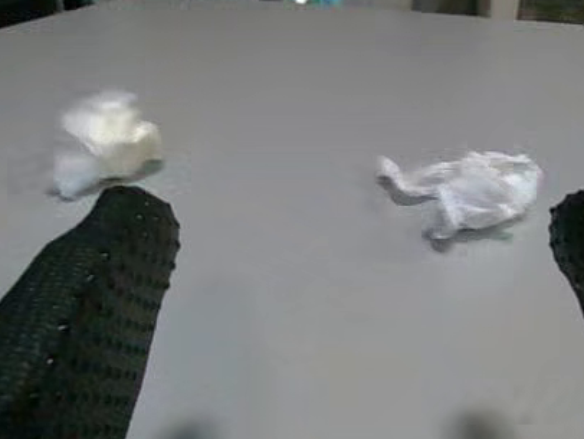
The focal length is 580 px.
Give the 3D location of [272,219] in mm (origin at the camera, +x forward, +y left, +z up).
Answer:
(262, 8, 0)

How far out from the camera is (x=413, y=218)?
25.7cm

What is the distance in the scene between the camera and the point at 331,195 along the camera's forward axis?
278 millimetres

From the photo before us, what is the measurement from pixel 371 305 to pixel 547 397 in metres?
0.06

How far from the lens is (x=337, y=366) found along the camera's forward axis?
0.18 m

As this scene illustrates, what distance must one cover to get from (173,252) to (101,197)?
16 millimetres

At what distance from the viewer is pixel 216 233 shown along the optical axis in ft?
0.83

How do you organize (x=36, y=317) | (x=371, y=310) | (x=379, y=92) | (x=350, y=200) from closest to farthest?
(x=36, y=317), (x=371, y=310), (x=350, y=200), (x=379, y=92)

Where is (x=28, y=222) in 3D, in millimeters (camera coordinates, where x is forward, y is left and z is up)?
(269, 118, -1)

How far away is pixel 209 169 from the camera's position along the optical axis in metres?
0.31

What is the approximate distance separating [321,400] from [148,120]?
9.94 inches

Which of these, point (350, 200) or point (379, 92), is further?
point (379, 92)

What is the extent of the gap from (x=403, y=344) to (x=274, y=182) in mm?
127

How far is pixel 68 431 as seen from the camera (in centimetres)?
6.8

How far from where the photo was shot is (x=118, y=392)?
0.263 ft

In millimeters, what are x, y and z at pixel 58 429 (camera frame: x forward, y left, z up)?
(66, 25, -22)

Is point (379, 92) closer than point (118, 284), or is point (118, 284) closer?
point (118, 284)

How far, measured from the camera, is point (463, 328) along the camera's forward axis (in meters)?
0.20

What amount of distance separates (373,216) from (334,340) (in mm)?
81

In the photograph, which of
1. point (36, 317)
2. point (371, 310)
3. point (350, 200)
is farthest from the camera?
point (350, 200)

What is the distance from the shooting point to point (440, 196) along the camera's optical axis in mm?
242

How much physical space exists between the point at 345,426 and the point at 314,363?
2.6cm

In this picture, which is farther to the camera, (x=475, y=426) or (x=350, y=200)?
(x=350, y=200)
